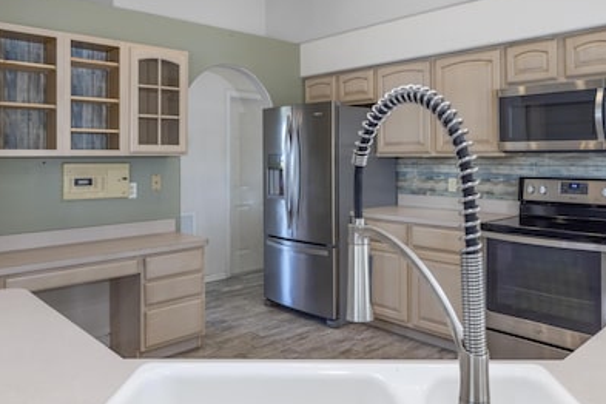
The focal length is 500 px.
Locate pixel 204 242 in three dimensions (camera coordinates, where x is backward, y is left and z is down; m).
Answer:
(-3.34, 0.65, 0.27)

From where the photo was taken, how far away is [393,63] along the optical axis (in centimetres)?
388

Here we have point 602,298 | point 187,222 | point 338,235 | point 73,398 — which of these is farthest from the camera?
point 187,222

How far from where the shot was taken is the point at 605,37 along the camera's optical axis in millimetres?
2773

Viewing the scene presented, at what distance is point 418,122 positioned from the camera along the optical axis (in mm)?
3726

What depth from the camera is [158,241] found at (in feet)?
10.9

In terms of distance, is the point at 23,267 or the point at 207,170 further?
the point at 207,170

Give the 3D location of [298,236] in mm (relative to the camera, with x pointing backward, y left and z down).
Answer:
(-3930, 32, 267)

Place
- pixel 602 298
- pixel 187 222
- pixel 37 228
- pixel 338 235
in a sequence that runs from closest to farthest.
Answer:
1. pixel 602 298
2. pixel 37 228
3. pixel 338 235
4. pixel 187 222

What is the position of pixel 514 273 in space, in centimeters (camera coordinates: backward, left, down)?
(-292, -124, 42)

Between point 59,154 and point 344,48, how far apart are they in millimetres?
2390

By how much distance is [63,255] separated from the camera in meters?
2.88

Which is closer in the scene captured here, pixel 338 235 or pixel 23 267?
pixel 23 267

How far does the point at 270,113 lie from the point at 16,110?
186 centimetres

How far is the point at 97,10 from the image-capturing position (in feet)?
10.9

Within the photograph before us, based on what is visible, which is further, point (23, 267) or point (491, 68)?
point (491, 68)

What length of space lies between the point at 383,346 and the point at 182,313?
137 cm

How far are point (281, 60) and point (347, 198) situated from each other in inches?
60.1

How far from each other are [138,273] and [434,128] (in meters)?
2.25

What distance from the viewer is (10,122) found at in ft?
9.45

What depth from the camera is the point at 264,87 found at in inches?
171

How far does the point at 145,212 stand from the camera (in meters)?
3.62

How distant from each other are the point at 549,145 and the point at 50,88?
3.01m
